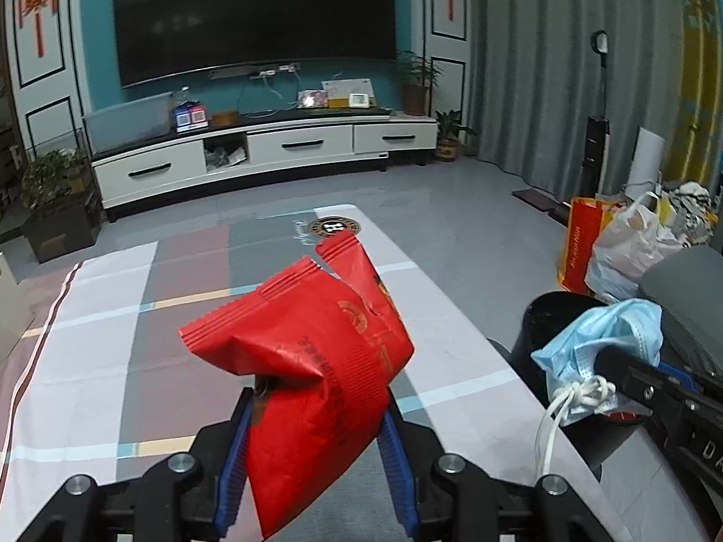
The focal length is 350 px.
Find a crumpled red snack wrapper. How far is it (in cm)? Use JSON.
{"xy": [312, 359], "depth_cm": 9.5}
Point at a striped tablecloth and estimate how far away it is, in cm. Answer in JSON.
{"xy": [99, 353], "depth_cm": 35.6}
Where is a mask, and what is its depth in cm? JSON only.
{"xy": [577, 342], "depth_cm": 13.7}
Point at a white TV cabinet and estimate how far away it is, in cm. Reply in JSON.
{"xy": [266, 152], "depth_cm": 178.1}
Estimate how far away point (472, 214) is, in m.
1.61
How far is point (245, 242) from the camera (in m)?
0.54
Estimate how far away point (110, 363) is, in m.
0.34
